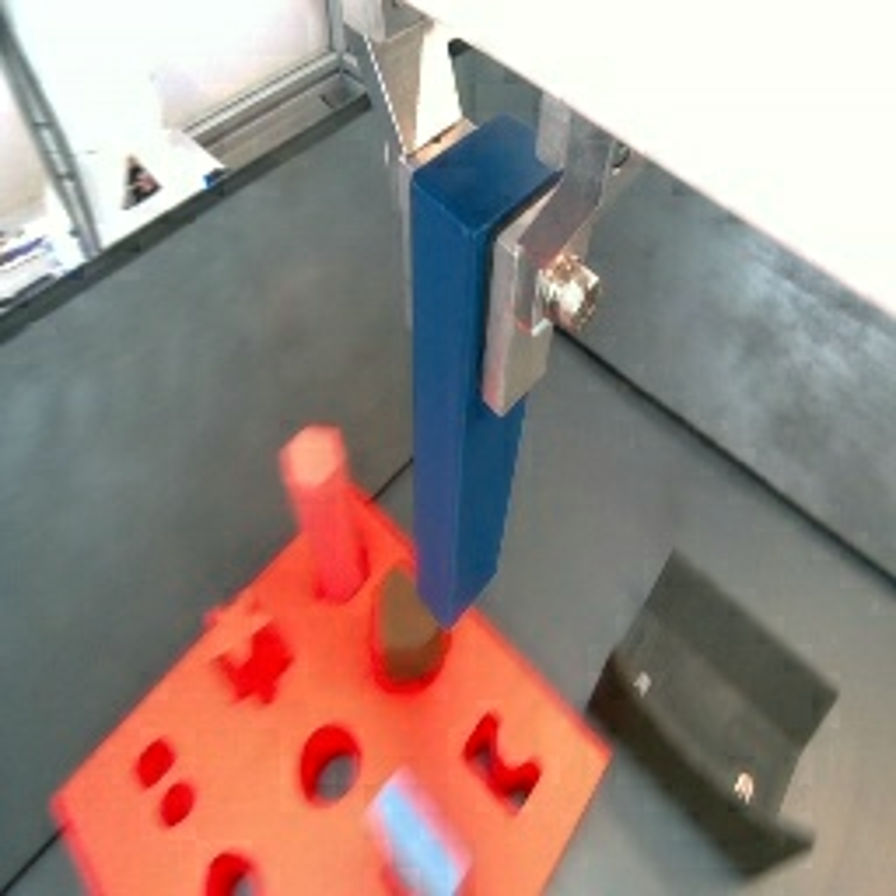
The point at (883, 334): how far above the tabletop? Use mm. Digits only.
97

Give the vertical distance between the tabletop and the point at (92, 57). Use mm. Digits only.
209

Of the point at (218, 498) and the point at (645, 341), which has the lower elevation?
point at (645, 341)

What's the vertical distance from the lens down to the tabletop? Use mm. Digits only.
386

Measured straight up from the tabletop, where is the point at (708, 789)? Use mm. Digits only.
43

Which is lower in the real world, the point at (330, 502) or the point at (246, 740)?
point at (246, 740)

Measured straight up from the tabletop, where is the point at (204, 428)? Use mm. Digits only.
96

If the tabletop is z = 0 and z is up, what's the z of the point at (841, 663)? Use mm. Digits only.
0

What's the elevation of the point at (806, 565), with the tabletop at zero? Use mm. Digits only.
0

